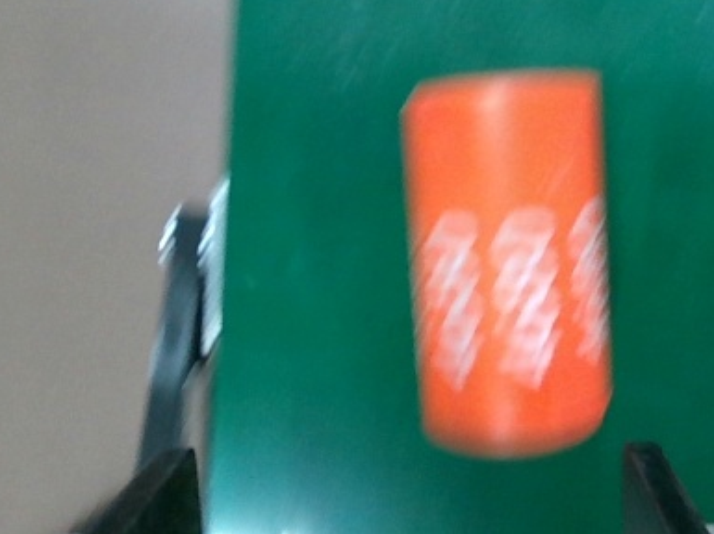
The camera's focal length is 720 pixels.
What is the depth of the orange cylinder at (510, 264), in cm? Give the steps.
Real size ≈ 5.1 cm
Opposite edges: (413, 270), (605, 260)
Size in pixels = √((605 - 413)² + (270 - 260)²) = 192 px
Depth = focal length × real size / size in pixels = 720 × 5.1 / 192 = 19.1 cm
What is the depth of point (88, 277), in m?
0.271
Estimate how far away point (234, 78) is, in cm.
19.4
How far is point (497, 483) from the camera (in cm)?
20.6
